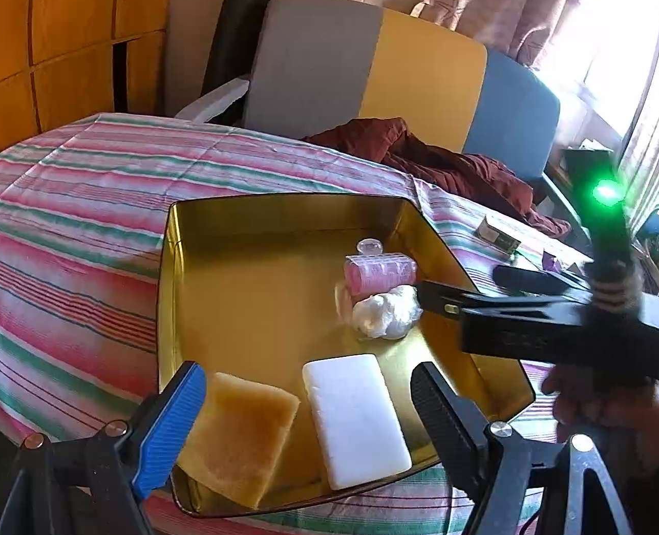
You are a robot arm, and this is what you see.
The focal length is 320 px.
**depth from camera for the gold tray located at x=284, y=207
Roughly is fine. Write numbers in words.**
thirty-three centimetres

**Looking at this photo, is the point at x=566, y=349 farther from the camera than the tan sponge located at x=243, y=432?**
no

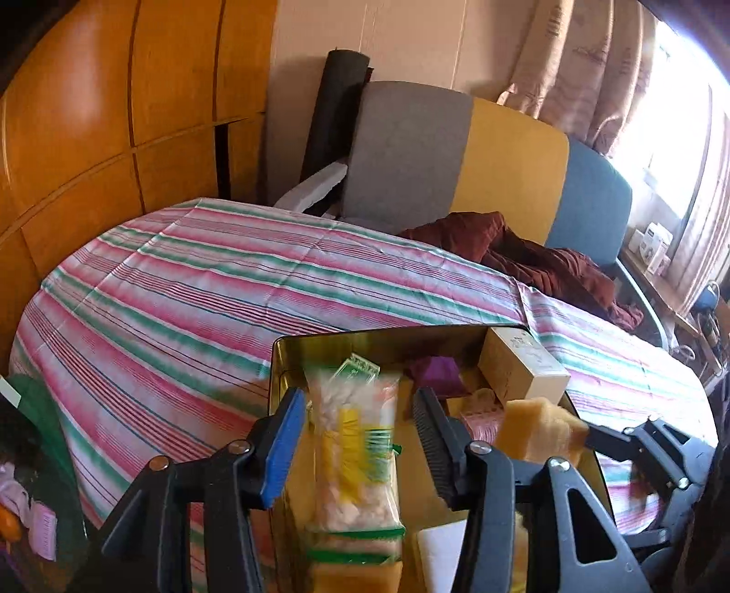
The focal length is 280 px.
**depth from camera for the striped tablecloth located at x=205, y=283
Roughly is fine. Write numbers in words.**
thirty-five centimetres

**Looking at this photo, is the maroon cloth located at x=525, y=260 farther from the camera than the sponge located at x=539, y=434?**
yes

